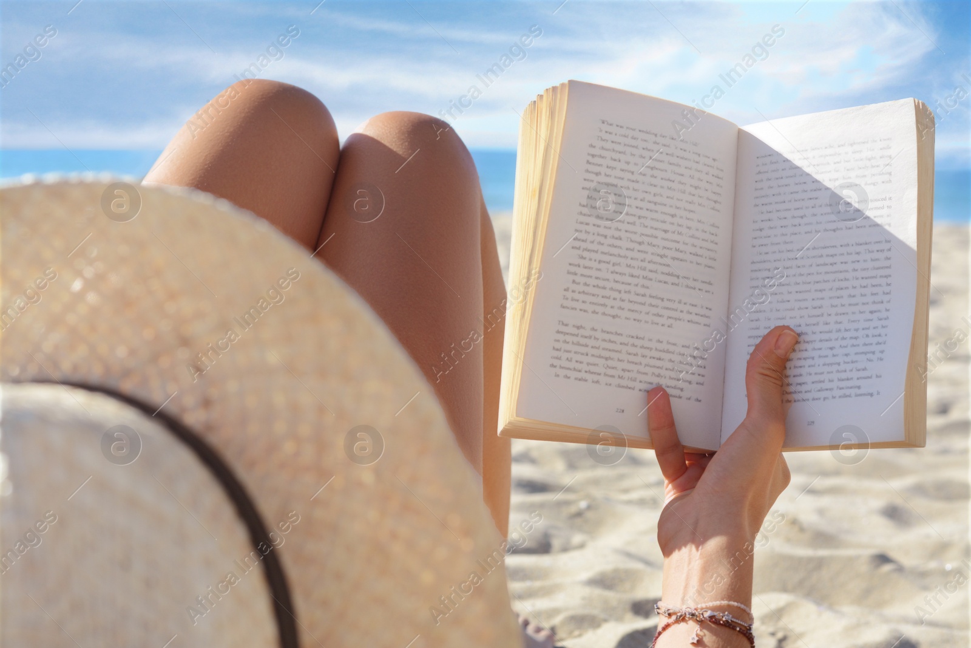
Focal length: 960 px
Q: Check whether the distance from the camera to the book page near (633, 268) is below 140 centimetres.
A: yes
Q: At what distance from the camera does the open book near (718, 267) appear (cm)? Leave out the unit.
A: 55.9
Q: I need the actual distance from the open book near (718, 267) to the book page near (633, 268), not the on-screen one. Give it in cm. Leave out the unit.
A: 5.4
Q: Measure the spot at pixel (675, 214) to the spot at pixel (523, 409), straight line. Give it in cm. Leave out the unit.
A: 14.6
